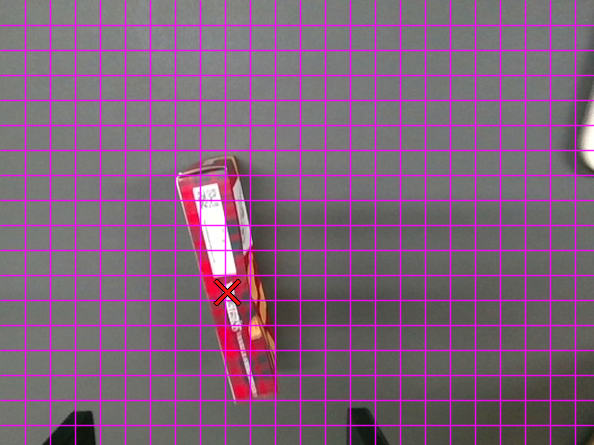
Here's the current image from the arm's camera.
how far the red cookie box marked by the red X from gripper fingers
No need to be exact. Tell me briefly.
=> 0.22m.
